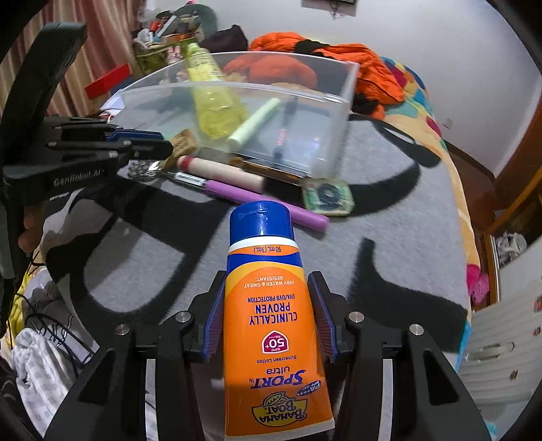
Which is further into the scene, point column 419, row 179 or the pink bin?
No pink bin visible
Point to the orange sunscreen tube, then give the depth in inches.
column 271, row 319, 3.2 inches
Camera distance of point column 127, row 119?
~10.5 inches
